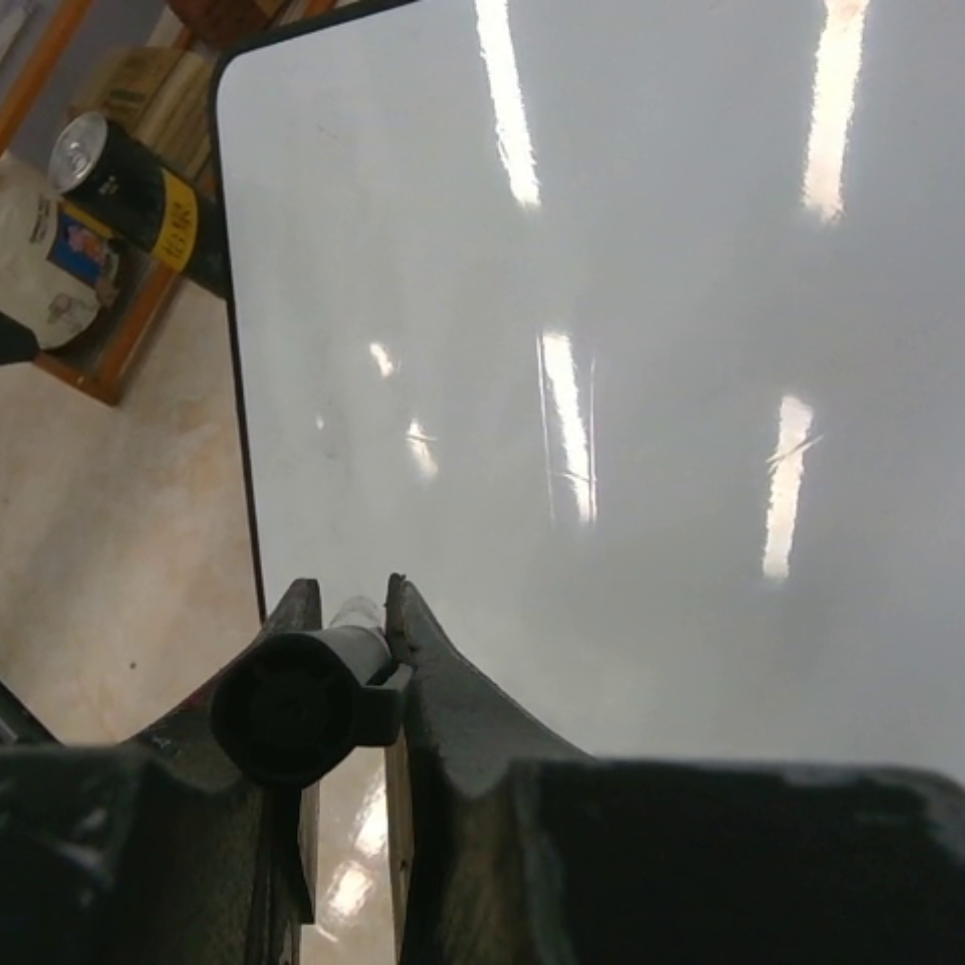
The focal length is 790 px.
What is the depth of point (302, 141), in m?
0.32
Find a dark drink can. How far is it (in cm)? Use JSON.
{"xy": [105, 171], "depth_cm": 46.1}
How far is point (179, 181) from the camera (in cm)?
49.9
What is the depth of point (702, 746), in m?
0.28
